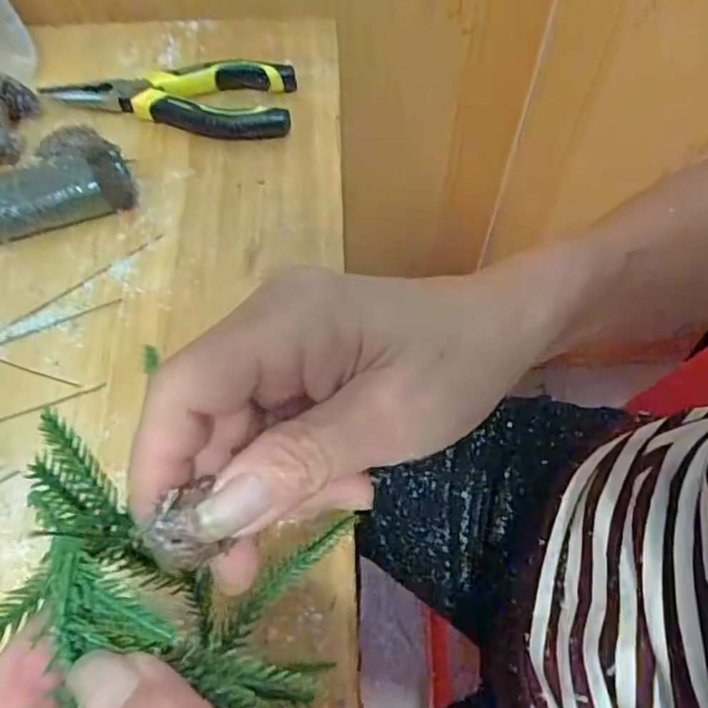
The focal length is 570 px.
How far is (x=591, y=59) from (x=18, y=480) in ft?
1.93

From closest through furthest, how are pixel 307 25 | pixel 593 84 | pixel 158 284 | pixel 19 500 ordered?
pixel 19 500 → pixel 158 284 → pixel 307 25 → pixel 593 84

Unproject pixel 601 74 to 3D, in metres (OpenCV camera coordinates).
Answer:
(0.245, -0.277, 0.564)

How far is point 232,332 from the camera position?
0.15m

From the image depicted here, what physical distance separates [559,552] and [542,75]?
0.47 m

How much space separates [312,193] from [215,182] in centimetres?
5.7

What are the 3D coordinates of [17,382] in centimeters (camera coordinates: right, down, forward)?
(-16.1, 1.3, 27.2)

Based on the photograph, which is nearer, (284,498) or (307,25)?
(284,498)

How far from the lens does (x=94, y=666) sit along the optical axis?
12.7cm

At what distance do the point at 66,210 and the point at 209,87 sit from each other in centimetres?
12.8

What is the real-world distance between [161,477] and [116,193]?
0.705 ft

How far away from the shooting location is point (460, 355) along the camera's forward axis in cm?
16.2

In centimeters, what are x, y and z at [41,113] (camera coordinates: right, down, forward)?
(-19.8, -15.3, 36.1)

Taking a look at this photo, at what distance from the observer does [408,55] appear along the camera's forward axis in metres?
0.69

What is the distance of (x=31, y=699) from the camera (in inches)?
4.88

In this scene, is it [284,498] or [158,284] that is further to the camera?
[158,284]

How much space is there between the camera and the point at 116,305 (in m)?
0.29

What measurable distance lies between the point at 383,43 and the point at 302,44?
1.013 ft

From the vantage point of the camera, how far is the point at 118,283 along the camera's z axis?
30.0 centimetres

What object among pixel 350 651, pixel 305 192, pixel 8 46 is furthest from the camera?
pixel 8 46

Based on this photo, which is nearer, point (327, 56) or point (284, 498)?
point (284, 498)

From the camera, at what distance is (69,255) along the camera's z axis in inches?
12.18

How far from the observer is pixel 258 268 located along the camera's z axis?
30.2cm
